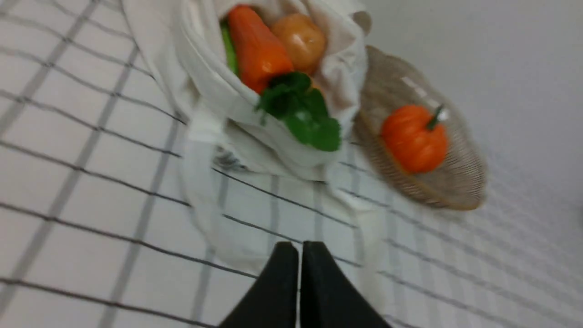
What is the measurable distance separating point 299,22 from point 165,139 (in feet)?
0.515

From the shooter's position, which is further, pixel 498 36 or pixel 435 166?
pixel 498 36

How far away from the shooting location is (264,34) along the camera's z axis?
30.4 cm

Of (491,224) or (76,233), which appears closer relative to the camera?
(76,233)

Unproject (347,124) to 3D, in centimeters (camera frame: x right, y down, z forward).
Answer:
(4.1, -3.4, 31.4)

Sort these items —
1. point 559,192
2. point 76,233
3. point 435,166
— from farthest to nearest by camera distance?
point 559,192, point 435,166, point 76,233

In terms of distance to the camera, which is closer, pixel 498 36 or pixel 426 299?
pixel 426 299

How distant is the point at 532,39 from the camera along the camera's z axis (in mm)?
598

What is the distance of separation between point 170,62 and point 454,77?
18.78 inches

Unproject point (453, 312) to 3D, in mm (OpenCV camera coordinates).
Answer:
(160, 143, 412)

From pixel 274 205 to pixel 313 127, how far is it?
0.089 metres

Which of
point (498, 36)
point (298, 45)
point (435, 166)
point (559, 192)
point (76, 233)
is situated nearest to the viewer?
point (76, 233)

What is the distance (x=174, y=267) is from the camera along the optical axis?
0.244m

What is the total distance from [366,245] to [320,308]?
29.3 cm

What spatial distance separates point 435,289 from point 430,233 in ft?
0.234

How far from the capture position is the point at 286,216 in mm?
327

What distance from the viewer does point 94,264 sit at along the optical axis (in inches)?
8.50

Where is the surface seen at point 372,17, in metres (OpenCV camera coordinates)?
(0.108, -0.206, 0.562)

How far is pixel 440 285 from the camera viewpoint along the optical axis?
42.0 cm

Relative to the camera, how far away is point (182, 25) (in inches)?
11.61

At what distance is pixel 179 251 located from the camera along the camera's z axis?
0.252m

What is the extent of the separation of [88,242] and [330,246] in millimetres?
186

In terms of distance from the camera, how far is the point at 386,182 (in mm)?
454
